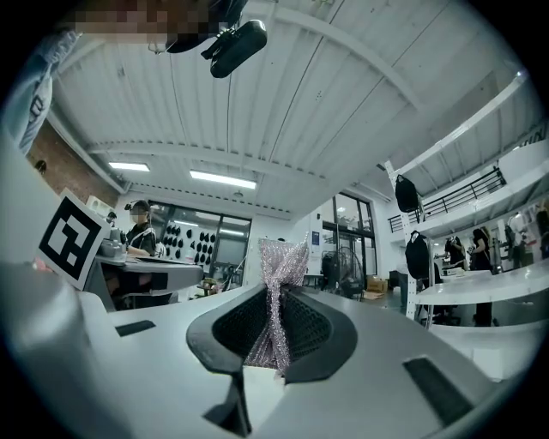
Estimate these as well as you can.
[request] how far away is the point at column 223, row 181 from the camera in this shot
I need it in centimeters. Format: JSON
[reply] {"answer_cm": 213.2}
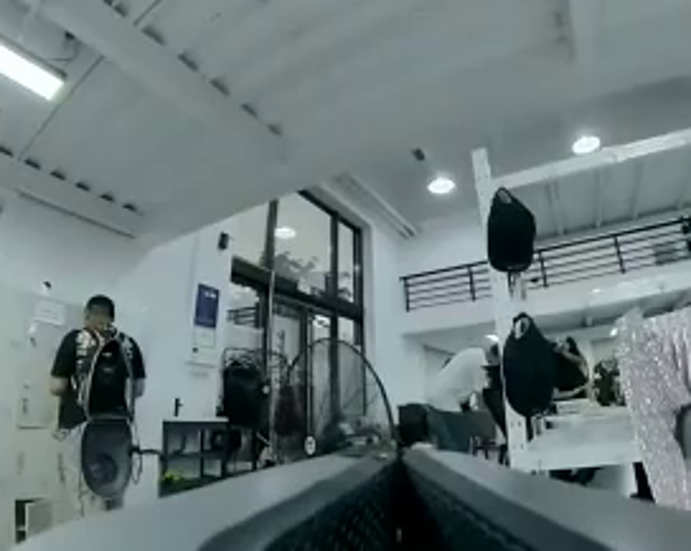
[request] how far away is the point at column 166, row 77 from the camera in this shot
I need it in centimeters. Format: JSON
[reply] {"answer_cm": 179.7}
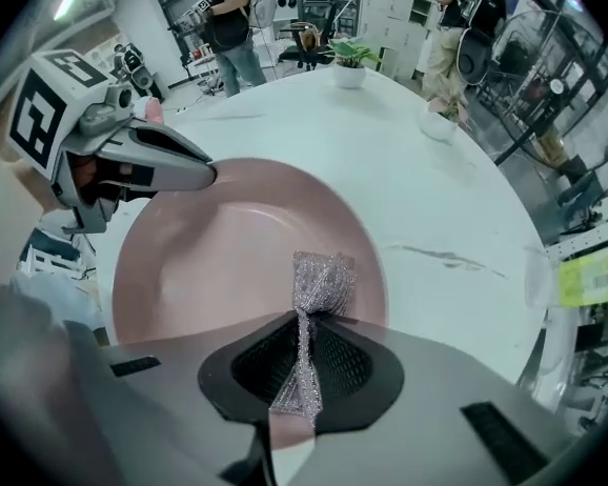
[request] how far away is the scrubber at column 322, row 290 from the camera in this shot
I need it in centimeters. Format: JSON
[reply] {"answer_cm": 11.2}
